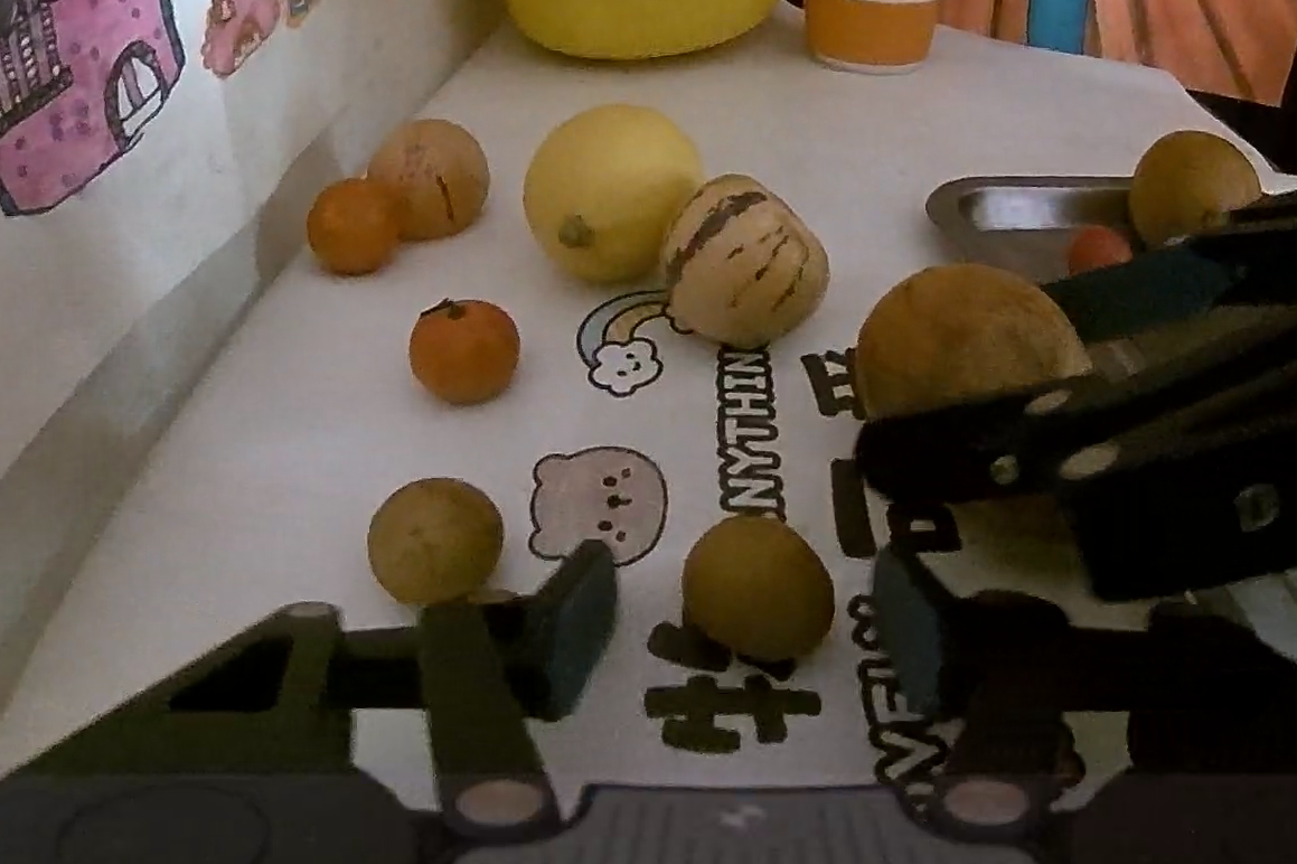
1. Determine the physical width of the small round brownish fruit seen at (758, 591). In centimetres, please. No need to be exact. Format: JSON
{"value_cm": 3}
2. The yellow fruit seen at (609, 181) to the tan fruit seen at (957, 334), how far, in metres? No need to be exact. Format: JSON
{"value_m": 0.11}
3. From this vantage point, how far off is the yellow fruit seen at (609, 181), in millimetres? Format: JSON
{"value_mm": 235}
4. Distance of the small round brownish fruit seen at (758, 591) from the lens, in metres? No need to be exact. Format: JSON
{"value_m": 0.15}
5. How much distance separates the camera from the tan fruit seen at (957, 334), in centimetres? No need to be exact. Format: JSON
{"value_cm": 17}
